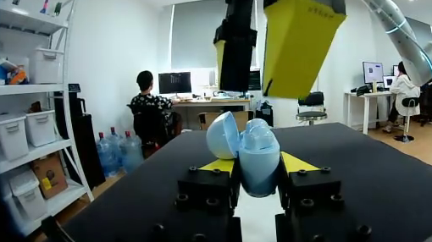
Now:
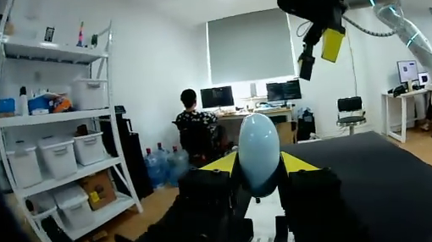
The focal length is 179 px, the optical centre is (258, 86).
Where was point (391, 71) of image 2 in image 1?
[356, 71]
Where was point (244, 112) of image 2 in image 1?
[201, 100]
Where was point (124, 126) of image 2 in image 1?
[78, 106]
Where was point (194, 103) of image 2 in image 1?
[150, 86]
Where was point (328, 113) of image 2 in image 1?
[287, 108]
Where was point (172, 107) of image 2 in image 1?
[130, 91]
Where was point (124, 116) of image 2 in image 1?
[78, 95]
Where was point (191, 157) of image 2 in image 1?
[144, 144]
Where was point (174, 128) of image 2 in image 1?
[129, 112]
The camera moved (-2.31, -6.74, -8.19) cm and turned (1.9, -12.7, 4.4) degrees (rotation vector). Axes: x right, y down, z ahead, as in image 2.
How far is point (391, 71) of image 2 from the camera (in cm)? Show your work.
Match in image 1: (356, 71)
Lens distortion: too large to triangulate
Estimated depth ≈ 244.0 cm
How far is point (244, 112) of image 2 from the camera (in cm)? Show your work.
Match in image 1: (201, 100)
Lens distortion: small
With the camera's turn undone = (201, 100) rotated by (-1.9, 12.7, -4.4) degrees = (244, 108)
Shift in y = 108 − 112 = -4 px, too small to triangulate
Estimated depth ≈ 250.8 cm
